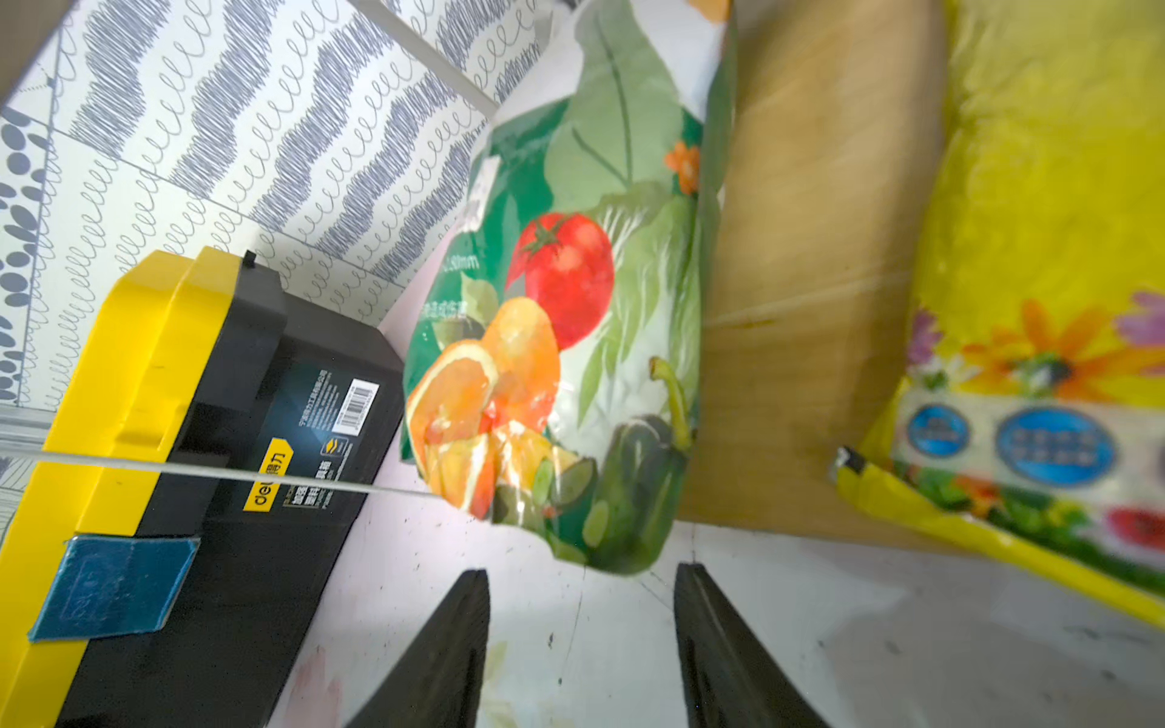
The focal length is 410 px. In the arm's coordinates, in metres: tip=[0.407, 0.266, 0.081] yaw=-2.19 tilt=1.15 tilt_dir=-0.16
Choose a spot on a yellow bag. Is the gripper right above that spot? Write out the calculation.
Yellow bag: at (1017, 438)
Going straight down, the gripper lands at: (714, 591)
Offset right in the image ≈ 0.080 m
Offset up in the image ≈ 0.017 m
Image right, in the arm's axes = (cos(yaw), sin(yaw)) = (cos(-2.19), sin(-2.19)) = (-0.580, -0.814)
Image up, in the arm's axes = (-sin(yaw), cos(yaw)) = (0.814, -0.580)
Move = offset right · image right + offset up · image up = 0.080 · (-0.580, -0.814) + 0.017 · (0.814, -0.580) = (-0.033, -0.075) m
Target = tip + move = (0.407, 0.266) + (-0.033, -0.075) = (0.374, 0.191) m
Distance to move = √((-0.033)² + (-0.075)²) = 0.082 m
Lined up (within 0.02 m)? 0.082 ≥ 0.02, so no
